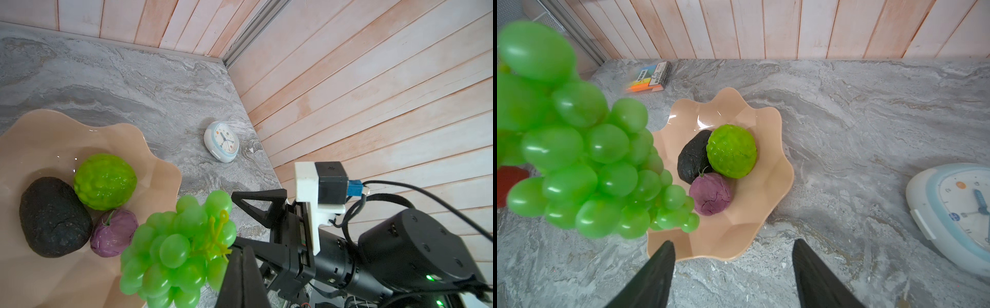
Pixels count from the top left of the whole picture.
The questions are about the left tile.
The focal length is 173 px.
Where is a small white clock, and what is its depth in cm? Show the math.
Location: (222, 141)
Edge pixels: (208, 126), (234, 158)
Span in pixels = √((234 − 208)² + (158 − 126)²) = 41 px
True span ≈ 10.4 cm
Depth = focal length × true span ÷ span in pixels = 173 × 10.4 ÷ 41 = 43.9 cm
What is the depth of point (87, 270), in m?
0.225
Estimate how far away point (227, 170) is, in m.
0.474
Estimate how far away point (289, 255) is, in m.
0.167
